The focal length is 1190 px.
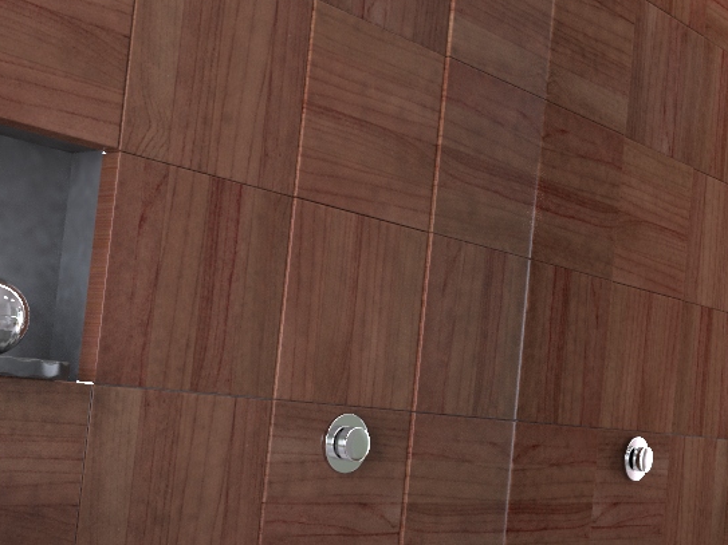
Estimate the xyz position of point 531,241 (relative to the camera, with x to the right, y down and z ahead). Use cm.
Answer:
(33, -6, 231)

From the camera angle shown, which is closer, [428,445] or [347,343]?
[347,343]

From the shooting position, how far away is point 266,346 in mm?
1848

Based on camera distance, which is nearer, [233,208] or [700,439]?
[233,208]

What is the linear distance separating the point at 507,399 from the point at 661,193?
1.60 ft

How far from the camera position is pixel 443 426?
83.6 inches

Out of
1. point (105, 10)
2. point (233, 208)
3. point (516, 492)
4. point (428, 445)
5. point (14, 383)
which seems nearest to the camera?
point (14, 383)

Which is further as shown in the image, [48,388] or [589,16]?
[589,16]

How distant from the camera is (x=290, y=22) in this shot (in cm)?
189

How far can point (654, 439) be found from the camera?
2.06 meters

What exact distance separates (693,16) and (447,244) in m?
0.61

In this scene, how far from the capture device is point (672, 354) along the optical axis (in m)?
2.06

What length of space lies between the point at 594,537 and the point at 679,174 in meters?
0.68

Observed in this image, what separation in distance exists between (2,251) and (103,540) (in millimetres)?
416

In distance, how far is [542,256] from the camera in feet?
7.53

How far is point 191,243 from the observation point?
5.75 ft

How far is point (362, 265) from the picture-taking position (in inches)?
78.4

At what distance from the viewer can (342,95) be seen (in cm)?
196

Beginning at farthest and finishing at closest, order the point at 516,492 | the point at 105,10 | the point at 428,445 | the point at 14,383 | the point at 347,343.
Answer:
the point at 516,492 → the point at 428,445 → the point at 347,343 → the point at 105,10 → the point at 14,383

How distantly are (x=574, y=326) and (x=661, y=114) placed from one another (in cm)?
42

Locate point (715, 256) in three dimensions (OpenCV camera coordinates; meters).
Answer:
(0.61, -0.03, 2.03)

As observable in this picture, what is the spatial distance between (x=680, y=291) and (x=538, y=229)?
35cm

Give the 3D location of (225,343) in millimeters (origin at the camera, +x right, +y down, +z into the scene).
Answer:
(-204, 106, 1793)
